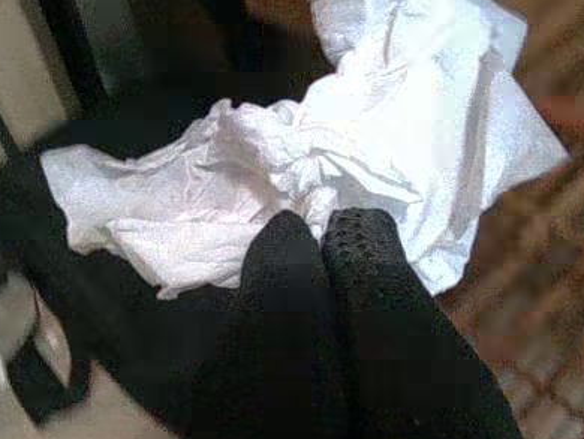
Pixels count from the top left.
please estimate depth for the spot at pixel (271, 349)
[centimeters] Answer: 6.4 centimeters
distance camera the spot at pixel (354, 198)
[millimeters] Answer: 115 millimeters
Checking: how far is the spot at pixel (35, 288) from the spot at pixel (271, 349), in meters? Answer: 0.771 meters
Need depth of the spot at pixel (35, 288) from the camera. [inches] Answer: 29.9 inches
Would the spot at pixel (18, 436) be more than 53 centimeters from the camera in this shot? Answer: yep
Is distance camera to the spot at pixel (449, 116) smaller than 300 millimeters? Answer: yep
